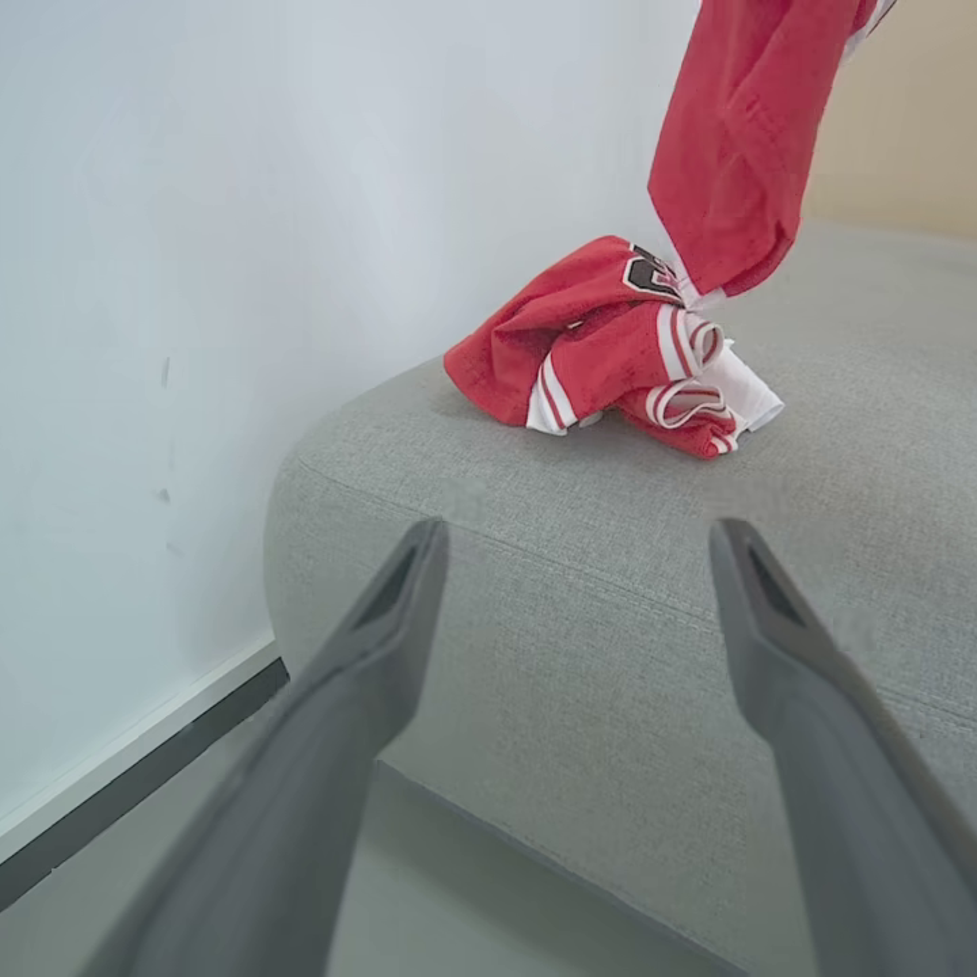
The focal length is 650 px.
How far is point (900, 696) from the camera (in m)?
0.290
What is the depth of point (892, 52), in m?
1.098
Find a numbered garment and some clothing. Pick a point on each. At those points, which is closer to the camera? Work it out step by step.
Numbered garment: pixel (593, 343), depth ≈ 37.2 cm
Clothing: pixel (768, 45), depth ≈ 28.5 cm
Compare the depths: 28.5 < 37.2
Answer: clothing
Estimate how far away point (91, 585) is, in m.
0.469
